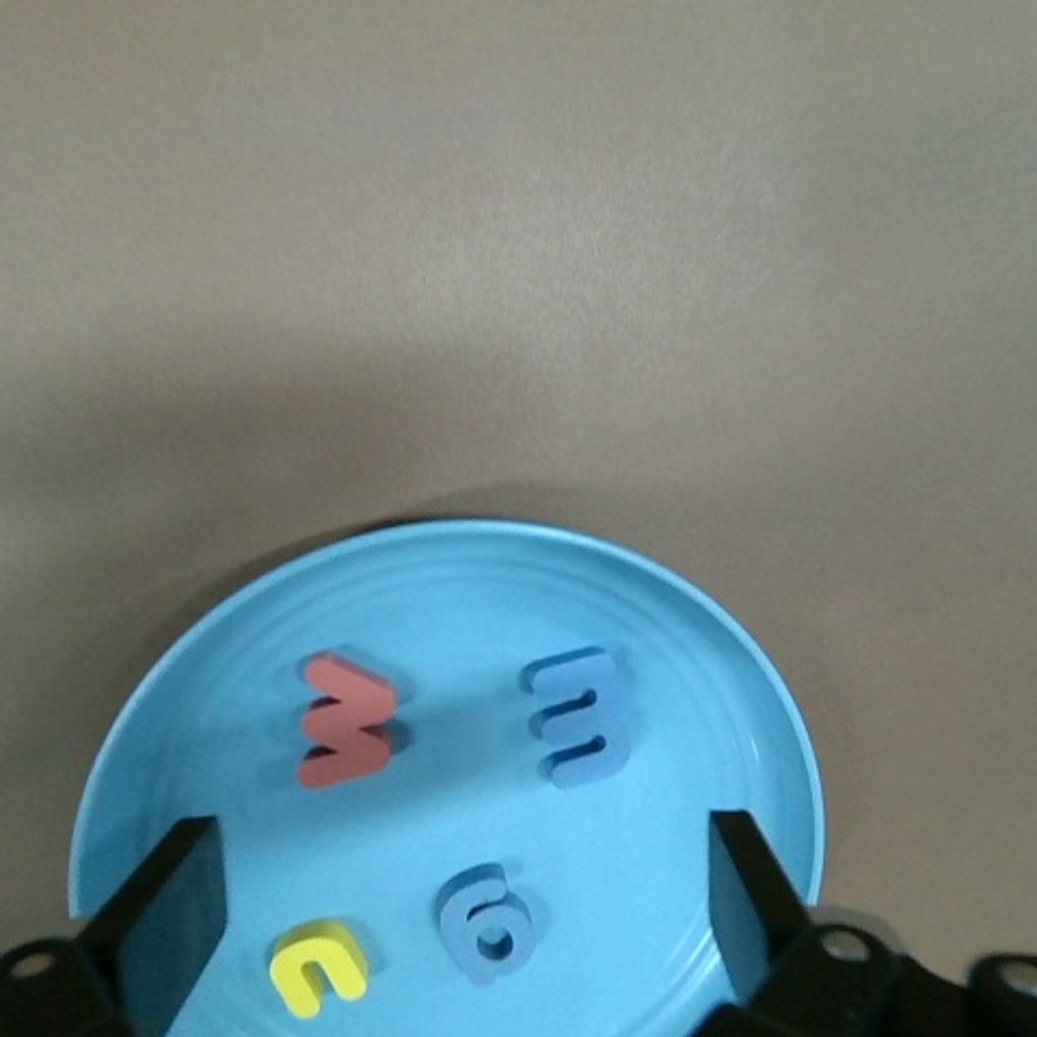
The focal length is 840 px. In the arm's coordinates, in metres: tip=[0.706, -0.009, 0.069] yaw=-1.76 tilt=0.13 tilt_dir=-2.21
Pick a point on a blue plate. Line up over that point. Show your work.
Blue plate: at (443, 605)
Where the gripper would land: (451, 698)
Error right in the image ≈ -0.001 m
Error up in the image ≈ 0.027 m
Image right, in the arm's axes = (cos(yaw), sin(yaw)) = (cos(-1.76), sin(-1.76)) = (-0.188, -0.982)
Image up, in the arm's axes = (-sin(yaw), cos(yaw)) = (0.982, -0.188)
Move = error right * image right + error up * image up = -0.001 * (-0.188, -0.982) + 0.027 * (0.982, -0.188) = (0.027, -0.004) m
Target = tip + move = (0.706, -0.009) + (0.027, -0.004) = (0.733, -0.013) m
Length of the move = sqrt(0.027^2 + (-0.004)^2) = 0.027 m
Lined up to begin with (within 0.02 m)? 0.027 >= 0.02, so no
